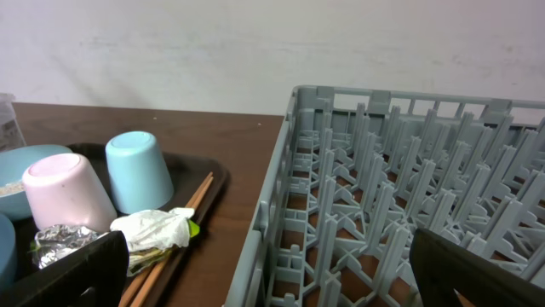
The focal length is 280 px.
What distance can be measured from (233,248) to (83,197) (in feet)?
0.518

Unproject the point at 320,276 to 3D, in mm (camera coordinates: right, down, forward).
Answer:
(46, 112, 249)

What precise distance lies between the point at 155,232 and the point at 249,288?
142mm

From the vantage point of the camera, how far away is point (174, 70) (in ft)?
1.905

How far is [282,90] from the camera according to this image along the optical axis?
583 millimetres

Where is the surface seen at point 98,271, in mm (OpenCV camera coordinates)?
(-48, 34, 77)

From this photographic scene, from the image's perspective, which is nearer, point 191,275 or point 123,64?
point 191,275

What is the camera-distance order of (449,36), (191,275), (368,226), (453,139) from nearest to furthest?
(191,275) < (368,226) < (453,139) < (449,36)

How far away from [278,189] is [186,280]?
0.416 feet

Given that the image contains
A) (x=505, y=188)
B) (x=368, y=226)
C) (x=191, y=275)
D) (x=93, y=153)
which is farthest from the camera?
(x=93, y=153)

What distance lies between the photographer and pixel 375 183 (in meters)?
0.334

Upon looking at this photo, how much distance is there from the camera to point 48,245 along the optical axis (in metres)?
0.245

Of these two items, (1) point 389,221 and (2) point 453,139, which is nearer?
(1) point 389,221

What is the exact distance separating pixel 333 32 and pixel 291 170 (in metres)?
0.295

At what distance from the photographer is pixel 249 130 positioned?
1.802 feet

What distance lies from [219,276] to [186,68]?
1.460 ft

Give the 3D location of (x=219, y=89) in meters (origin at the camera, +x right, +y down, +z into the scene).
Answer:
(-0.109, -0.136, 0.594)

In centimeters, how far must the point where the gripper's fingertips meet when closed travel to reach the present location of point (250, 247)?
8.8

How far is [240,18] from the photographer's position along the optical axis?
0.521m

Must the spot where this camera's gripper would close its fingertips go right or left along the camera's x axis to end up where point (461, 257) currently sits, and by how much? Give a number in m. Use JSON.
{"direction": "right", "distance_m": 0.051}

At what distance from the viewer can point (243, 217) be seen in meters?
0.341

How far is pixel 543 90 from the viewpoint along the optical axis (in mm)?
536

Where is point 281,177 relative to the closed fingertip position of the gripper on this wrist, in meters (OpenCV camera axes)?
(0.012, -0.008, 0.194)

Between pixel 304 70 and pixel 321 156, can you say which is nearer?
pixel 321 156

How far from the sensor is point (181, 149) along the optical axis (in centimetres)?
48.0

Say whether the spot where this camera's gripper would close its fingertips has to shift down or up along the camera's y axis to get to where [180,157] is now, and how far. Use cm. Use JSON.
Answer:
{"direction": "up", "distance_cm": 2.7}
